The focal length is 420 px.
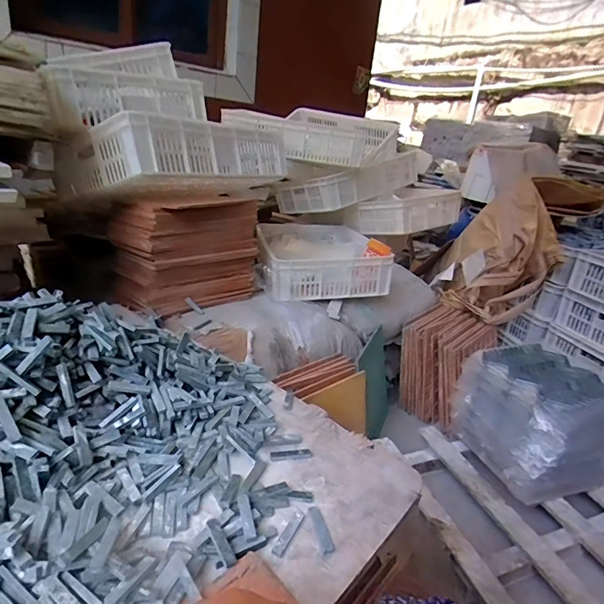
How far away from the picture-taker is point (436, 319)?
1571 millimetres

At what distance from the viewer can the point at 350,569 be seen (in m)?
0.481

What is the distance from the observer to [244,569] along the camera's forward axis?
45.7cm

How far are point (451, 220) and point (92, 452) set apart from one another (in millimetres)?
1931

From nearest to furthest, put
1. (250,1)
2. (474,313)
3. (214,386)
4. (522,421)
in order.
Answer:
(214,386) → (522,421) → (474,313) → (250,1)

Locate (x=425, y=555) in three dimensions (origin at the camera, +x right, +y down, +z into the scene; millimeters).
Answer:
(288, 591, 976)

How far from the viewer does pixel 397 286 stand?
1.751 meters

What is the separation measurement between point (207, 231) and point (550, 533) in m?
1.156

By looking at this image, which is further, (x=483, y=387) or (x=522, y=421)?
(x=483, y=387)

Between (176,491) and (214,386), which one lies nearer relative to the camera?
(176,491)

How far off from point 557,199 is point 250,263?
1.266 meters

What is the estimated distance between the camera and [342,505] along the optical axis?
0.562 metres

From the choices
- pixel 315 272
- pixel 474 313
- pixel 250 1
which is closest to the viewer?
pixel 315 272

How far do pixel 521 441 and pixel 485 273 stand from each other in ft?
2.654

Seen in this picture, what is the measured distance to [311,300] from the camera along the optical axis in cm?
133.3

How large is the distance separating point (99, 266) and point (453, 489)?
135.5 centimetres

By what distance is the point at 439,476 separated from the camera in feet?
3.967

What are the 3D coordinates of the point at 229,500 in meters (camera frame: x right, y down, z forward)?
(-0.093, 0.255, 0.539)

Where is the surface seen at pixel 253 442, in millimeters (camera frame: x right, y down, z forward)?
(-73, 214, 638)

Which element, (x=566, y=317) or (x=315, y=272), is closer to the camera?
(x=315, y=272)

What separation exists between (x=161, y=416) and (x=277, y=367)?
0.502 m

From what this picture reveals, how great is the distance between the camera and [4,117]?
77.6 centimetres

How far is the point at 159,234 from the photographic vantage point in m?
1.021
